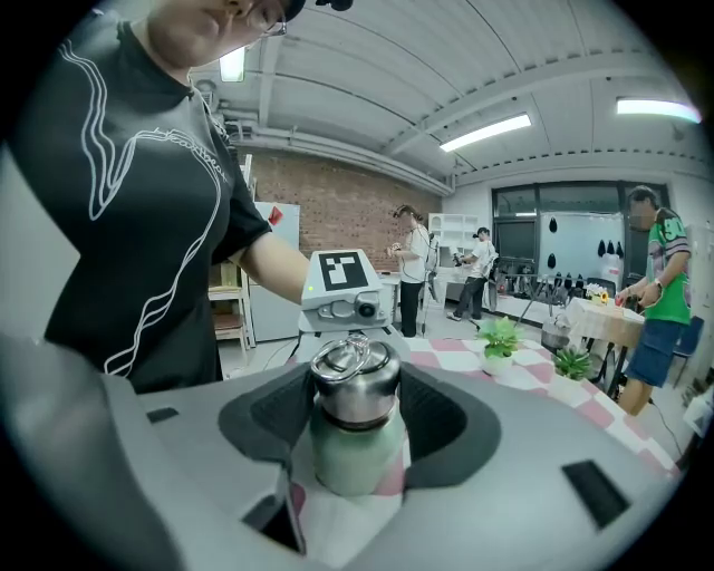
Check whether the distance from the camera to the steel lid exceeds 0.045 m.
yes
